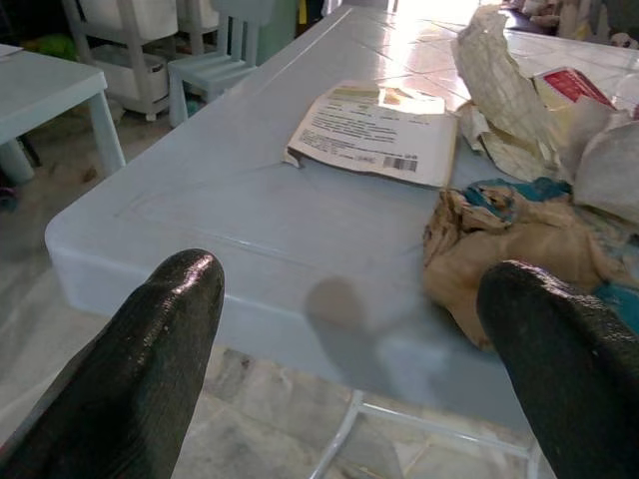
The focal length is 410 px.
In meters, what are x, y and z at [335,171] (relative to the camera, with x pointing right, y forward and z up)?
(0.009, 0.266, 0.048)

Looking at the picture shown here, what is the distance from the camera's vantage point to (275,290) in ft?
0.601

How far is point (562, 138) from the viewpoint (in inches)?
10.72

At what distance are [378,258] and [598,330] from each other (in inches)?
5.46

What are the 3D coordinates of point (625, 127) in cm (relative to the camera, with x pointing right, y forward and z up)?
(16.0, 21.2, 6.2)

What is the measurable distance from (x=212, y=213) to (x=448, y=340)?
137mm

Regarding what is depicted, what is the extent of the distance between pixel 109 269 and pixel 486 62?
0.956 feet

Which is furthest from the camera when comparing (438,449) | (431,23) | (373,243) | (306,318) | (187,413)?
(438,449)

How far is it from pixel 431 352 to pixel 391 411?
0.751m

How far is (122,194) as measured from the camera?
22.5cm

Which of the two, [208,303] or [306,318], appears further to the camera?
[306,318]

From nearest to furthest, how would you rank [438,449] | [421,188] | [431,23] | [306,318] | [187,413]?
[187,413] → [306,318] → [421,188] → [431,23] → [438,449]

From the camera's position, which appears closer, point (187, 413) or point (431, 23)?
point (187, 413)

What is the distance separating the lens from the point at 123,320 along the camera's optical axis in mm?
69

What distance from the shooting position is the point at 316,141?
0.270 m

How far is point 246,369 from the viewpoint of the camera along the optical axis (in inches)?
35.99

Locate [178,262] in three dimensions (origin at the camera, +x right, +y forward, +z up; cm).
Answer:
(-3.3, 9.2, -0.4)

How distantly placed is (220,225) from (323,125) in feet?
0.380

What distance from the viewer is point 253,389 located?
2.911ft

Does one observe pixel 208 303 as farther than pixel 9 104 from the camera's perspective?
No

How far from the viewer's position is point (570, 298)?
3.07 inches

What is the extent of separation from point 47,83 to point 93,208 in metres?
0.920

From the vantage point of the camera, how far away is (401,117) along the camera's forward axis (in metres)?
0.295
